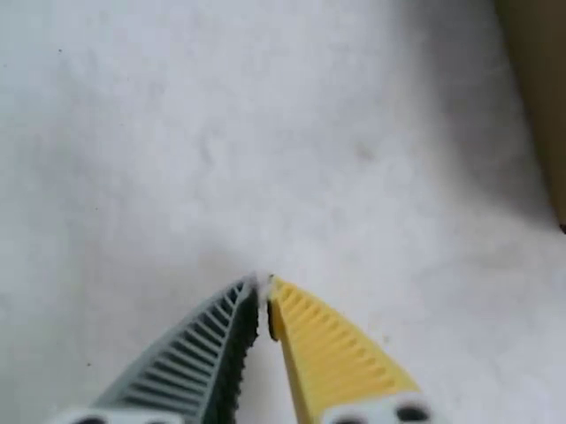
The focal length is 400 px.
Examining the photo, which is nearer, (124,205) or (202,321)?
(202,321)

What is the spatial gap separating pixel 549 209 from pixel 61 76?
21.0 cm

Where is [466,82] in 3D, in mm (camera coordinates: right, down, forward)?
(74, -53, 164)

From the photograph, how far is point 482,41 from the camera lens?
0.545ft

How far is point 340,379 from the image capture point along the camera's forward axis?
0.289 feet

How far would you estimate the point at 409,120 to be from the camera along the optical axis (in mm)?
159

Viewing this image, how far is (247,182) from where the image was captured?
167 millimetres

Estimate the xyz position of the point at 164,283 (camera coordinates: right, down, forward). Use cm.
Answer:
(-4.9, 2.9, 16.6)

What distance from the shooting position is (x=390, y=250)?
15.2cm

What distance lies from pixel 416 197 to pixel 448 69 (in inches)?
2.22

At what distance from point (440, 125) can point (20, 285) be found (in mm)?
189

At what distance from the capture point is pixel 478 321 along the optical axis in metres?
0.14

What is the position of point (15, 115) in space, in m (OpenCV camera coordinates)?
(-0.119, -0.043, 0.177)

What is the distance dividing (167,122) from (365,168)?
8.8cm

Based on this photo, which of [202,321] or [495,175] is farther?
[495,175]

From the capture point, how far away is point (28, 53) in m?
0.18

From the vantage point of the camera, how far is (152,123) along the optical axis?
175mm

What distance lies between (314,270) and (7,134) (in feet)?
0.48

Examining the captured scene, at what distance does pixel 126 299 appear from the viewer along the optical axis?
167mm

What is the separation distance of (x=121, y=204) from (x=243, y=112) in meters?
0.07
